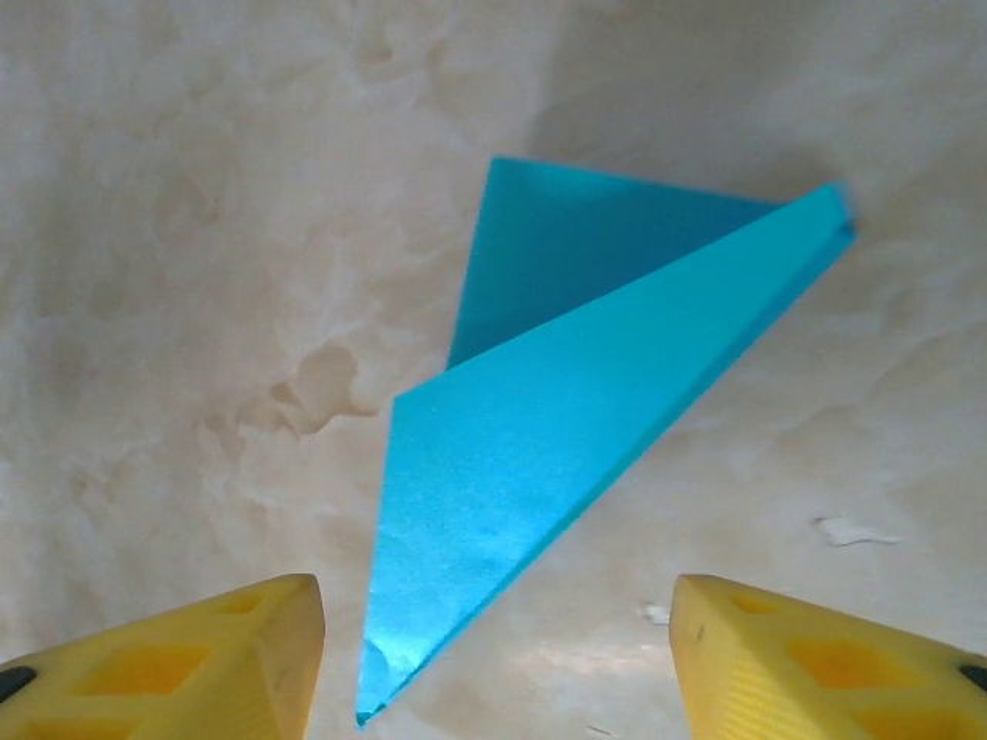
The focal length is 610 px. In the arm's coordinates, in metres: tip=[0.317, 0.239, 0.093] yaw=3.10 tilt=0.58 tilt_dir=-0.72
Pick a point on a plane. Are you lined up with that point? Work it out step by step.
Plane: at (571, 415)
Going straight down, the gripper lands at: (631, 479)
Error right in the picture ≈ -0.005 m
Error up in the picture ≈ 0.022 m
Picture right, in the arm's axes = (cos(yaw), sin(yaw)) = (cos(3.10), sin(3.10)) = (-0.999, 0.042)
Picture up, in the arm's axes = (-sin(yaw), cos(yaw)) = (-0.042, -0.999)
Move = error right × picture right + error up × picture up = -0.005 × (-0.999, 0.042) + 0.022 × (-0.042, -0.999) = (0.004, -0.022) m
New position = tip + move = (0.317, 0.239) + (0.004, -0.022) = (0.321, 0.217) m
Distance to move = √(0.004² + (-0.022)²) = 0.022 m
Lined up (within 0.02 m)? 0.022 ≥ 0.02, so no
